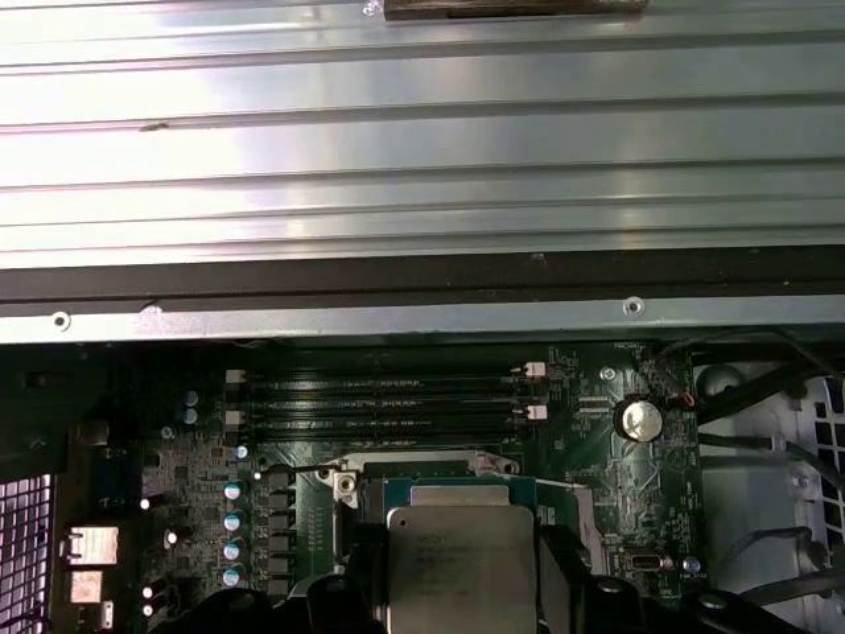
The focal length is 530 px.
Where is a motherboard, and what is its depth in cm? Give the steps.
Location: (271, 448)
Edge pixels: (138, 489), (698, 458)
Size in pixels = √((698 - 138)² + (489 - 458)²) = 561 px
Actual size ≈ 28.6 cm
Distance from the camera = focal length · actual size / size in pixels = 530 · 28.6 / 561 = 27.0 cm
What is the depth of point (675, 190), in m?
0.292
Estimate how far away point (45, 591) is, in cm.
22.8
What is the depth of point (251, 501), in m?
0.265
